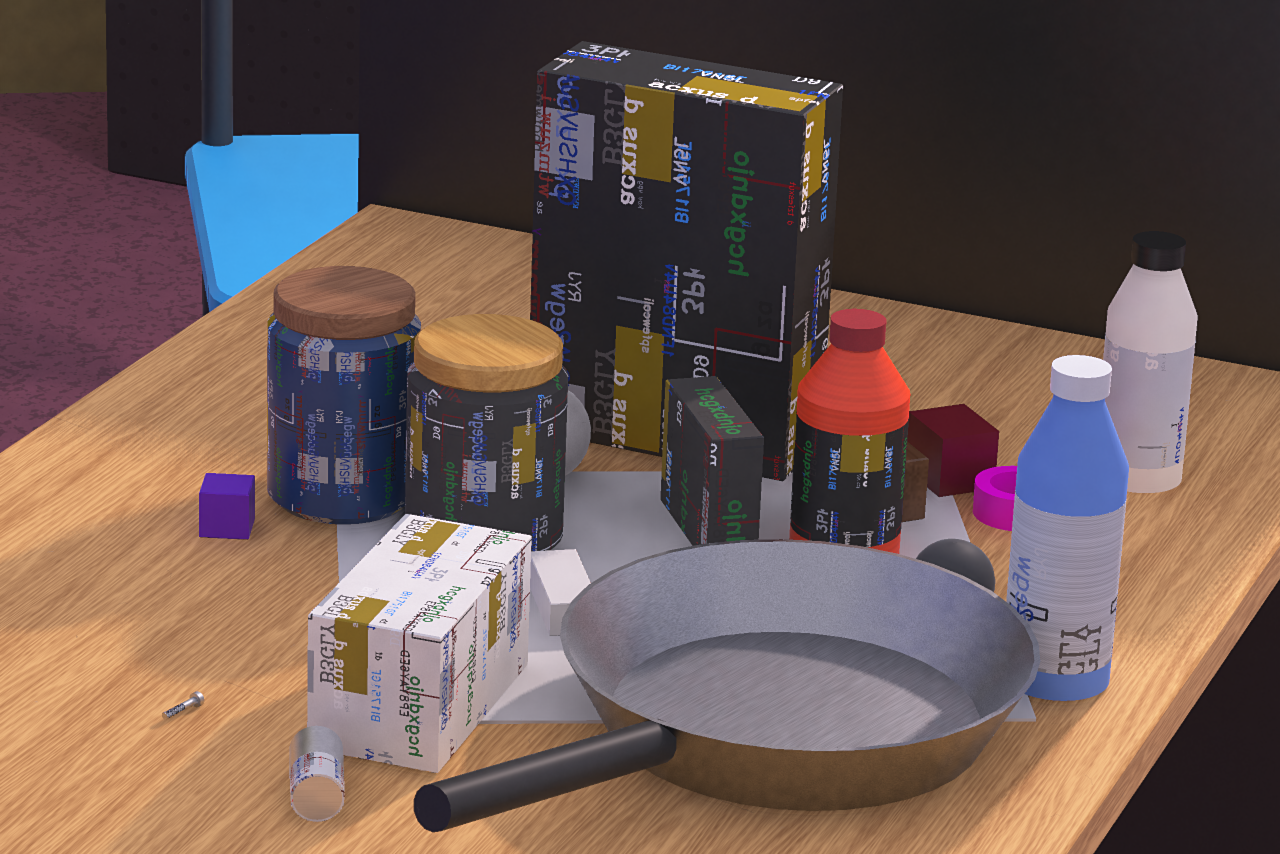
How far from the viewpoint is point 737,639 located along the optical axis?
2.14 m

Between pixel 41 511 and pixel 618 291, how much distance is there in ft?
1.15

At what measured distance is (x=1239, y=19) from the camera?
2461 millimetres

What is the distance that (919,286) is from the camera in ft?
8.55

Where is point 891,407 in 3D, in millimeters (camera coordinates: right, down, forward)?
(135, -10, 2195)

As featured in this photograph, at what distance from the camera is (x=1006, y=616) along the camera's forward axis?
2.09 metres

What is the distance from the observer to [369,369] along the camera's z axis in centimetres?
222.1

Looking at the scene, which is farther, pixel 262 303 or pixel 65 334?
pixel 65 334

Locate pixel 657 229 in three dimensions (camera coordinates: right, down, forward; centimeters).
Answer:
(1.0, -11.1, 231.0)

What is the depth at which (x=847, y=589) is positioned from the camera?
7.041ft

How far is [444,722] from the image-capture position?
6.533 ft

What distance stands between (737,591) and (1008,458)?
298 mm

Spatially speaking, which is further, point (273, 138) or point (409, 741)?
point (273, 138)

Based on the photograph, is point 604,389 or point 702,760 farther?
point 604,389

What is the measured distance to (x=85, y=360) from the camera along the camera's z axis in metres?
4.40

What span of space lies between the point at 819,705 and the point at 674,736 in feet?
0.44

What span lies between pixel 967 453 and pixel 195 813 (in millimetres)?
568
